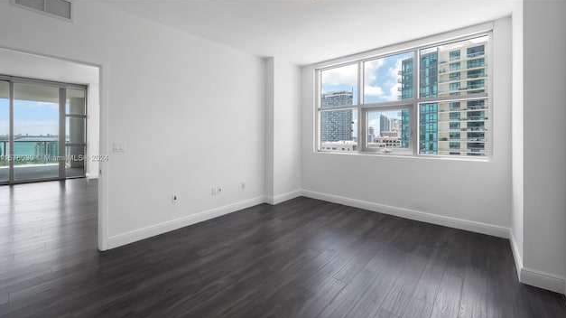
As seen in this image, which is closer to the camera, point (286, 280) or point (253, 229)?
point (286, 280)

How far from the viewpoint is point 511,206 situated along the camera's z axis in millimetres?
3264

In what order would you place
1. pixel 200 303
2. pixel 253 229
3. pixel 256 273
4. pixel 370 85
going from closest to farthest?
pixel 200 303
pixel 256 273
pixel 253 229
pixel 370 85

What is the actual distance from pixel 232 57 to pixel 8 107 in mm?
6773

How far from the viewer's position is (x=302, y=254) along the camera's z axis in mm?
2892

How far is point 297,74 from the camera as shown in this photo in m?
5.49

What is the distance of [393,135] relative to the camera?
4.51 m

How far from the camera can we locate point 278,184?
5.14m

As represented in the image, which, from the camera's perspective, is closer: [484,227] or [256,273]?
[256,273]

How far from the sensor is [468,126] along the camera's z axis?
3725 millimetres

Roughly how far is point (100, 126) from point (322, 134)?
3.95 metres

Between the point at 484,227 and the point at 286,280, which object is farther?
the point at 484,227

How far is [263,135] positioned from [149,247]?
2838mm

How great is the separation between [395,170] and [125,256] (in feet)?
13.1

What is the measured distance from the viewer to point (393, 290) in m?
2.20

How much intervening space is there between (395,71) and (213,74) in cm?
307

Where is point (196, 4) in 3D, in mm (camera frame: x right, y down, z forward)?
(-997, -1770, 2936)

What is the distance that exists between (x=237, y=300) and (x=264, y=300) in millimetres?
210

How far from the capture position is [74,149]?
7.94 meters

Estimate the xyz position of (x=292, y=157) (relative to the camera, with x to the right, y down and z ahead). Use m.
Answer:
(0.19, -0.03, 5.45)

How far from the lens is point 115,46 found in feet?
9.86

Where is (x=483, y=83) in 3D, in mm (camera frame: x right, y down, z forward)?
(2782, -1048, 3572)

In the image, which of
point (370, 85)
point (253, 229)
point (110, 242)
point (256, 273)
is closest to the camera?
point (256, 273)
